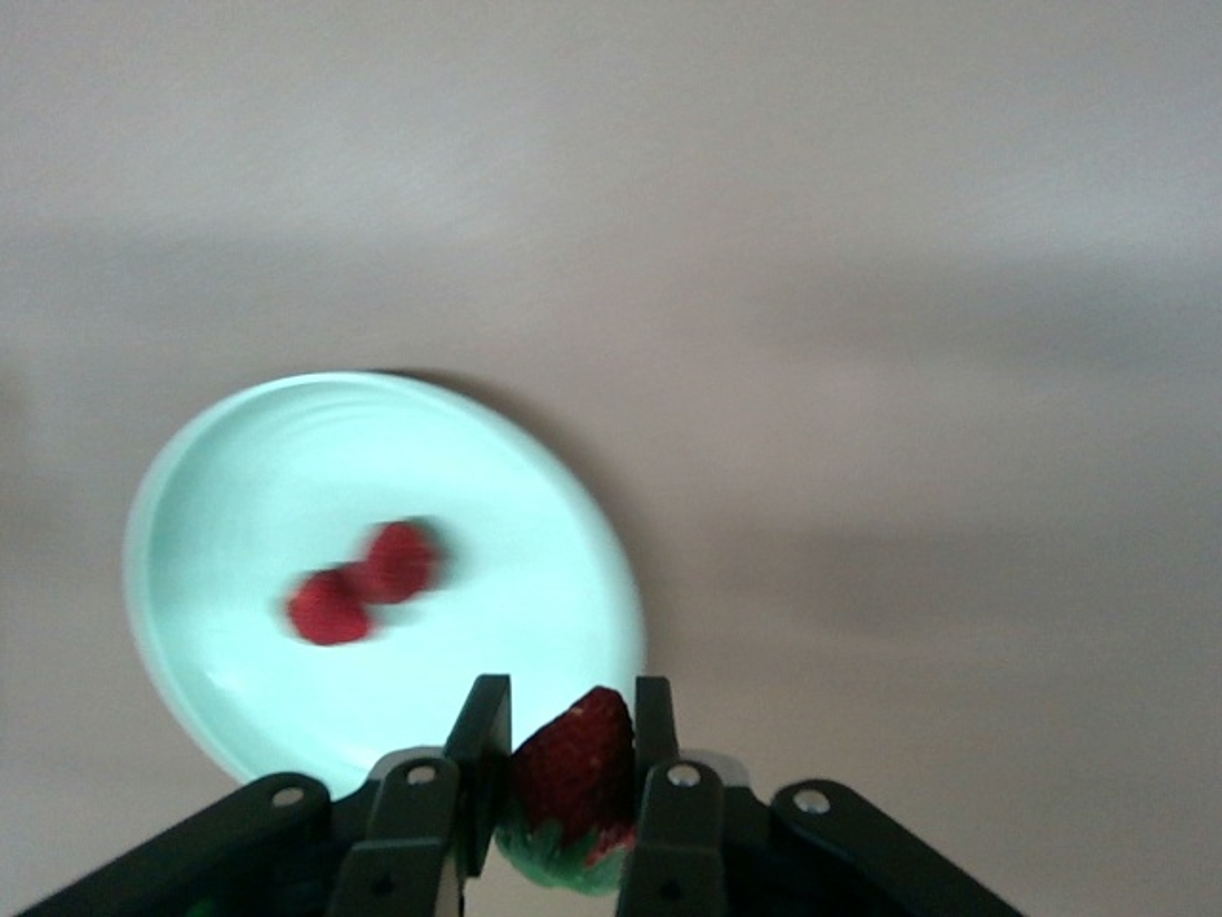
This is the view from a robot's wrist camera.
Which way must the strawberry at <329, 616> move to be centred horizontally in the photo, right or left?
A) left
B) right
B) right
If the gripper fingers can only open to 1cm, is the strawberry at <329, 616> too wide to fit between them?
A) Yes
B) No
A) Yes
The location of the strawberry at <329, 616>: how do I move the pale mint plate at <270, 491> there, using the camera's left/right, up/down and forward/back?
A) right 2.7cm, then up 4.8cm, then back 0.8cm
B) right 2.7cm, then down 4.8cm, then back 0.8cm
C) left 2.7cm, then up 4.8cm, then back 0.8cm
D) left 2.7cm, then down 4.8cm, then back 0.8cm
B) right 2.7cm, then down 4.8cm, then back 0.8cm
